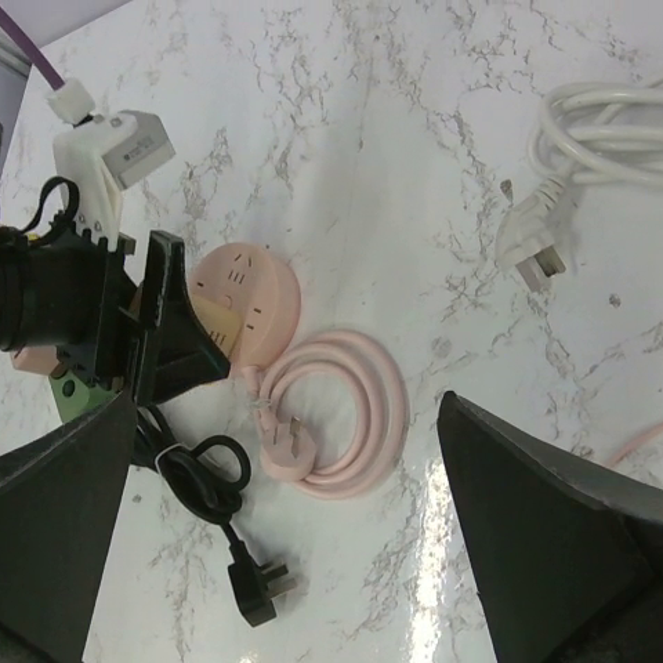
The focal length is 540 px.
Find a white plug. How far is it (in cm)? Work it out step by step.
Location: (525, 235)
Edges: (529, 197), (531, 289)
Size in the image = sqrt((531 - 529)^2 + (289 - 197)^2) = 92 px
Real size: about 5.1 cm
Distance from the camera = focal length * real size / size in the image = 540 * 5.1 / 92 = 29.9 cm
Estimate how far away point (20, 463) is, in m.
0.096
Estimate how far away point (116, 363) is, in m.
0.310
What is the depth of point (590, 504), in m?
0.075
